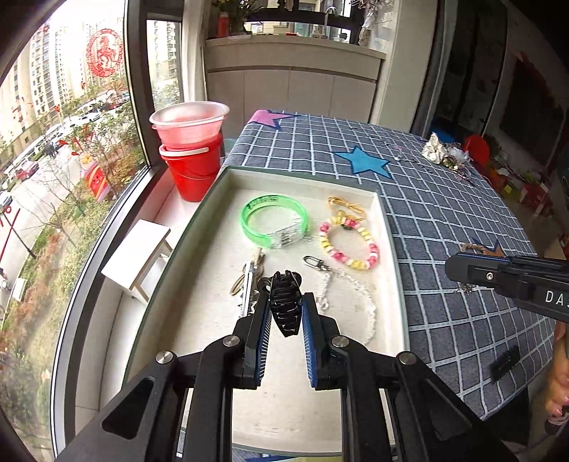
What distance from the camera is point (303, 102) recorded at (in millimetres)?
1238

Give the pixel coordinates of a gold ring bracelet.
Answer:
[347, 206]

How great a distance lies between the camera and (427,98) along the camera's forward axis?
1.009 metres

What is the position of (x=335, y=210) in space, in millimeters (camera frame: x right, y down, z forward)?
(64, -43, 284)

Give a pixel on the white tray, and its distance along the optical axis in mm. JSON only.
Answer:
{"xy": [221, 185], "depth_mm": 270}

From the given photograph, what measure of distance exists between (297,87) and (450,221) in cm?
130.9

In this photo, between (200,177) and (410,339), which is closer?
(410,339)

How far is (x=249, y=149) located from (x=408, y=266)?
33.6 cm

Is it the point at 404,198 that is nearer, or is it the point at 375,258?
the point at 375,258

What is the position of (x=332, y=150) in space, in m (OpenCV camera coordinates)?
(0.094, -0.191, 0.418)

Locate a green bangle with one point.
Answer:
(274, 222)

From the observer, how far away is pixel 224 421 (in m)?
0.045

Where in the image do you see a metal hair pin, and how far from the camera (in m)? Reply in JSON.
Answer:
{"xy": [249, 281], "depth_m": 0.199}

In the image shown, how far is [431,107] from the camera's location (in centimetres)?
103.1

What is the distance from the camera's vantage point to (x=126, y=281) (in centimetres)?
57.6

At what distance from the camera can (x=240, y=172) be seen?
11.21 inches

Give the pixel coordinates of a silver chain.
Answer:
(368,301)

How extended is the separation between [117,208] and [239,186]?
878 mm

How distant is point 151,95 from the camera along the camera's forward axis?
77.2 cm

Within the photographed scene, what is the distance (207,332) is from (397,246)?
0.238m

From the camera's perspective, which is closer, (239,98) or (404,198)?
(404,198)

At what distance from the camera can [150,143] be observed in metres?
0.927

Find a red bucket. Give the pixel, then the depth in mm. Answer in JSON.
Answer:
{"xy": [190, 149], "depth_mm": 883}
